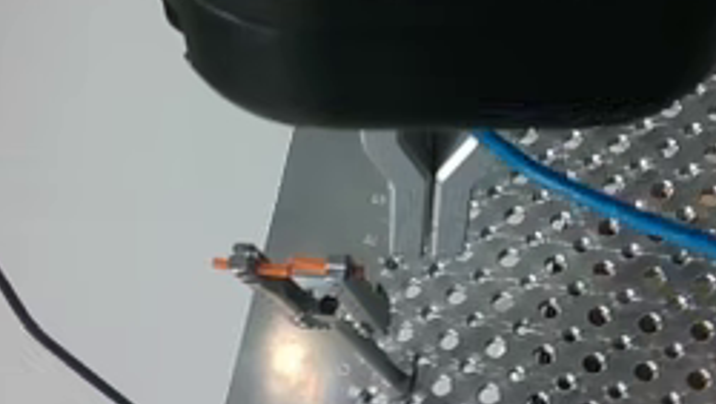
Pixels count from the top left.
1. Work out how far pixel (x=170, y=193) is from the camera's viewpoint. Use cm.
120cm, roughly.
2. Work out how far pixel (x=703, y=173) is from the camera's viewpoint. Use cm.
38cm, roughly.
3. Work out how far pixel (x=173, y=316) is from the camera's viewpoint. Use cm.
113cm, roughly.
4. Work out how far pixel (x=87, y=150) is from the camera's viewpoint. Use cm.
125cm, roughly.
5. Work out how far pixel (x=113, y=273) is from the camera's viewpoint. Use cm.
117cm, roughly.
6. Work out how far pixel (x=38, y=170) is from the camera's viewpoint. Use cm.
125cm, roughly.
